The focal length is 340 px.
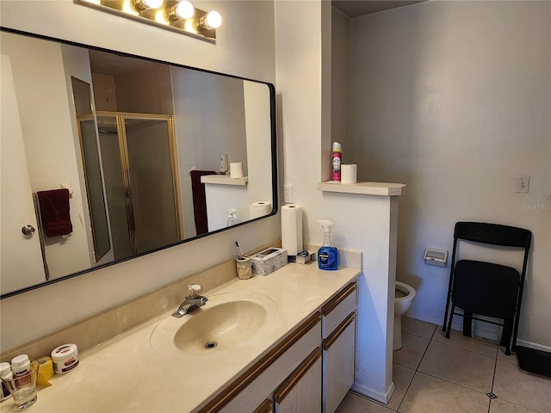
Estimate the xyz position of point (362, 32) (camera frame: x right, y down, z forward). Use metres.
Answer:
(0.70, -1.41, 2.72)

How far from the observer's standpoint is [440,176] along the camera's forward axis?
2531 mm

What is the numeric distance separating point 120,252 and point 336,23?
2310mm

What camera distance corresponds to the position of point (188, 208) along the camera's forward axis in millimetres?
1524

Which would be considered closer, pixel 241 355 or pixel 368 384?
pixel 241 355

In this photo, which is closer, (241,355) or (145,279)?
(241,355)

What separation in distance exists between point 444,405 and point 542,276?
112 cm

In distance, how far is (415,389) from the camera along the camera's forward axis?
2.02 m

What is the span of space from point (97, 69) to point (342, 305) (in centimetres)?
145

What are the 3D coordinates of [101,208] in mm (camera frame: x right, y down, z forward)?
(-618, 8, 1190)

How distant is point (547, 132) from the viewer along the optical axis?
2117 millimetres

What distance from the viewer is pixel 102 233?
3.94 ft

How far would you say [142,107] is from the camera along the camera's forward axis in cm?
132

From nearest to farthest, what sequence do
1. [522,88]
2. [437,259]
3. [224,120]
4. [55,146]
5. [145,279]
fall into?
[55,146] < [145,279] < [224,120] < [522,88] < [437,259]

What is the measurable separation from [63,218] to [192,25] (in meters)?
0.94

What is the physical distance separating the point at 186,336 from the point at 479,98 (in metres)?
2.37

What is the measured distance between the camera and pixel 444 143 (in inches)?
97.6

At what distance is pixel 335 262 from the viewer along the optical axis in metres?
1.80

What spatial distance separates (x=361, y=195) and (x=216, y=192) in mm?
752

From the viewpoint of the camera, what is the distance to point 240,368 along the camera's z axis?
3.38 feet

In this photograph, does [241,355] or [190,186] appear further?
[190,186]

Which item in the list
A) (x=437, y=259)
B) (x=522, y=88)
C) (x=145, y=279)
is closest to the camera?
(x=145, y=279)

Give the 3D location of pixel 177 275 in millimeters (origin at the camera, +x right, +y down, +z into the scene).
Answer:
(-430, 305, 1477)
